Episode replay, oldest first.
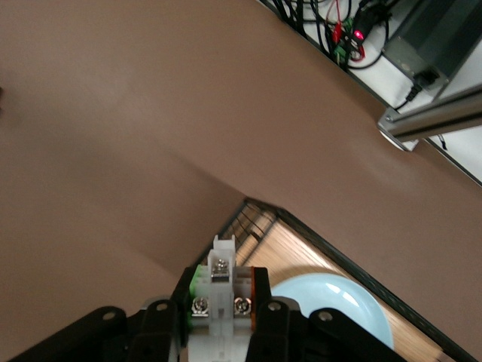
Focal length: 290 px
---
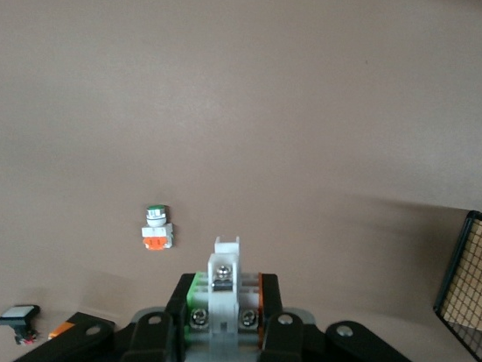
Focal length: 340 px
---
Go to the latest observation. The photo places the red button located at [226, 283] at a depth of 0.136 metres.
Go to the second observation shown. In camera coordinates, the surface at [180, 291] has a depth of 0.144 metres.
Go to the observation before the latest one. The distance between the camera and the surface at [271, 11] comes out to 0.507 metres.
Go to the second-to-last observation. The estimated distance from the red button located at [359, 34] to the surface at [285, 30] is 0.133 metres.
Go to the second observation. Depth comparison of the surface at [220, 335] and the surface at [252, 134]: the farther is the surface at [252, 134].
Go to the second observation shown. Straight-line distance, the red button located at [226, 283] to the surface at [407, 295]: 0.452 metres.
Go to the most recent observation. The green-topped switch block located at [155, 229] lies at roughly 0.501 metres from the camera.
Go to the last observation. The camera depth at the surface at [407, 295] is 0.491 metres.
